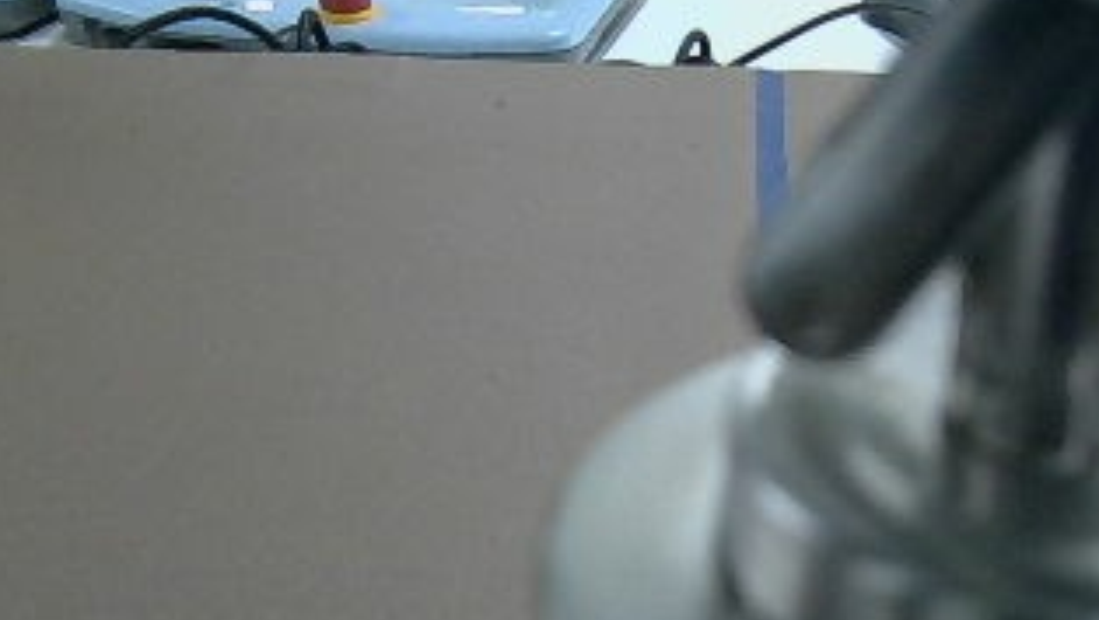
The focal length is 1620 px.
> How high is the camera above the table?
approximately 213 millimetres
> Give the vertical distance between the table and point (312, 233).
approximately 0 millimetres
